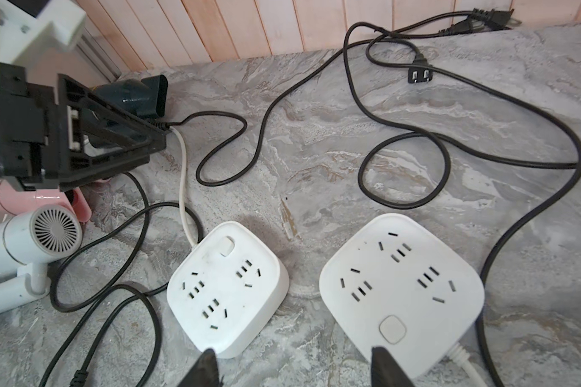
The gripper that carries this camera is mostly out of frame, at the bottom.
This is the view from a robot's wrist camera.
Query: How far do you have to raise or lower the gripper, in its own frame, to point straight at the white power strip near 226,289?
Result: The gripper should go 9.1 centimeters down.
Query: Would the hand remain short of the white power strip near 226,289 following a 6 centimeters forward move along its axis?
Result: yes
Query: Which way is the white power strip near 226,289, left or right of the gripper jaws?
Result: From what I can see, left.
